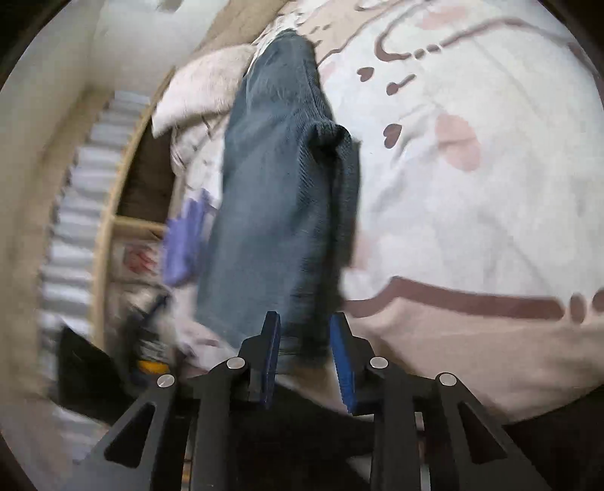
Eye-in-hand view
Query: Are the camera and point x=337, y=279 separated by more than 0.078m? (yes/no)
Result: Yes.
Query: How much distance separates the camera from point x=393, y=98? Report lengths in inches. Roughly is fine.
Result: 6
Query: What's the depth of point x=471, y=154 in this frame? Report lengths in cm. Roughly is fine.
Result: 10
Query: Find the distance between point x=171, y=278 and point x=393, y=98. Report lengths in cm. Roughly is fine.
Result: 57
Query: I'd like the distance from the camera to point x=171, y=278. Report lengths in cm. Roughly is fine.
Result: 51
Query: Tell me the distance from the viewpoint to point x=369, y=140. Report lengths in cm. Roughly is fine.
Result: 17
